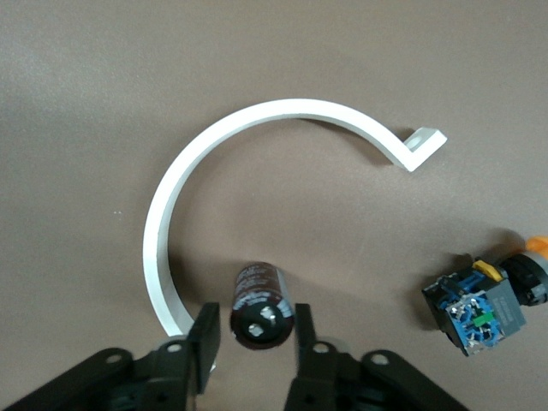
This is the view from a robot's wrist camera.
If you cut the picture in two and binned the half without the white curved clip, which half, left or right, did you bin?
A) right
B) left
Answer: A
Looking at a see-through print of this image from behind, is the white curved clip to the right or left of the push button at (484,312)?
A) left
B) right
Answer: B
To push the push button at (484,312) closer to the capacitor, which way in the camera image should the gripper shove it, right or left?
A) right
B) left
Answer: B
